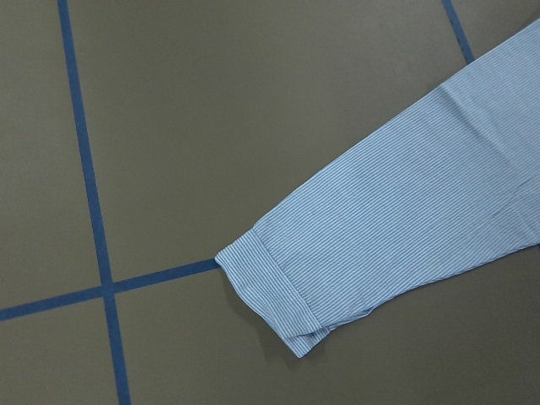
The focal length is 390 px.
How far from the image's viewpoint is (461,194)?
0.379 m

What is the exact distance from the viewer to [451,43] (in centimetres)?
41.4

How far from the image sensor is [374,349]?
1.138 ft

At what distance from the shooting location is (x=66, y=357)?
1.100 feet

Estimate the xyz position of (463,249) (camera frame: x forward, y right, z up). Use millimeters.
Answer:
(367, 181, -42)

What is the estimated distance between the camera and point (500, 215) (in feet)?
1.231

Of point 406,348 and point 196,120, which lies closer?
point 406,348

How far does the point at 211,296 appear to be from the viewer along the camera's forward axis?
35.1cm

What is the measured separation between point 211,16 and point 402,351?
37.8 cm

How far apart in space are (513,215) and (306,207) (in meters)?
0.199

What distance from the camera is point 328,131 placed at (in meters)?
0.388

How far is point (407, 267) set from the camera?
362 millimetres

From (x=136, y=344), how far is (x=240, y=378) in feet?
0.312

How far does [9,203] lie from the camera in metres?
0.361

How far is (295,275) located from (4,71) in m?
0.351

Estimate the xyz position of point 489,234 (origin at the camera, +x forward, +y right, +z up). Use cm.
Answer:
(37.1, 20.8, -2.8)

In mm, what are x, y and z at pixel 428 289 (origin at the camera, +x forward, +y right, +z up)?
(359, 144, -78)

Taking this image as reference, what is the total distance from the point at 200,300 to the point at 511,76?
15.26 inches

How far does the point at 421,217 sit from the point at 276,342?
179 millimetres

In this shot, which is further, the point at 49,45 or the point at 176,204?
the point at 49,45
